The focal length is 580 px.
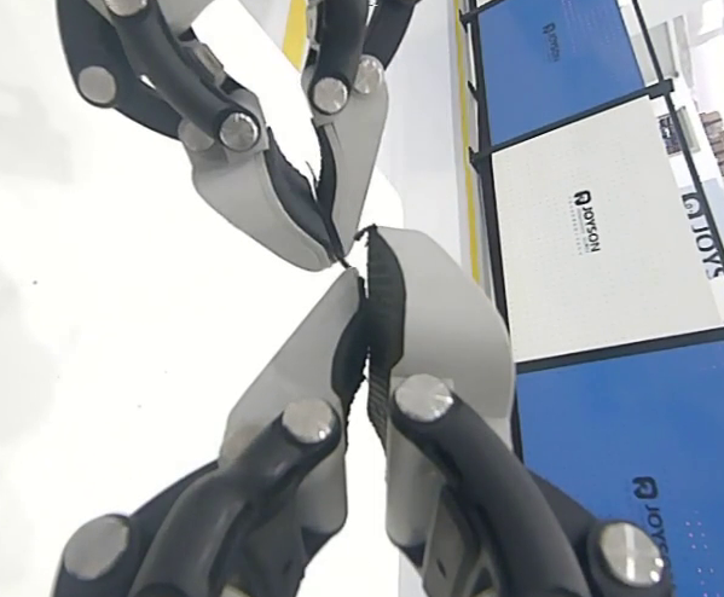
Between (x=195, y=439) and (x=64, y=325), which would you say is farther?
(x=195, y=439)

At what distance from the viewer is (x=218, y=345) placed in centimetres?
38.7

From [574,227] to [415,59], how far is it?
1.17m

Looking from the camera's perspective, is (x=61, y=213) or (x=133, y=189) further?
(x=133, y=189)

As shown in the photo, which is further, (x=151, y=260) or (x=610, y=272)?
(x=610, y=272)

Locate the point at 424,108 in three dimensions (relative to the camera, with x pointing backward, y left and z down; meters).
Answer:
(-2.677, -0.341, -0.961)

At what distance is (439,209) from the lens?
8.401 ft

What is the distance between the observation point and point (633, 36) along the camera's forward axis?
9.466ft

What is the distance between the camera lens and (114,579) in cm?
6.9

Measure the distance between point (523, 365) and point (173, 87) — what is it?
2.59 meters

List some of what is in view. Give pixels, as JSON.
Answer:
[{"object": "zip tie", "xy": [353, 261]}]

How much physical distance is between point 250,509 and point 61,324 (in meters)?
0.27

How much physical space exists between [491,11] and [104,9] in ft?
13.43

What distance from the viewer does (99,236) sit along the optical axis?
0.33m

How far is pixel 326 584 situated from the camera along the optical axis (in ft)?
1.40

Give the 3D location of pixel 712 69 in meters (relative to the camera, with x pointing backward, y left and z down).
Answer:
(-5.658, -3.828, -2.492)

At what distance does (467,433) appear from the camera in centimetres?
8.1

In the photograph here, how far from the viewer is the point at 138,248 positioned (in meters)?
0.35
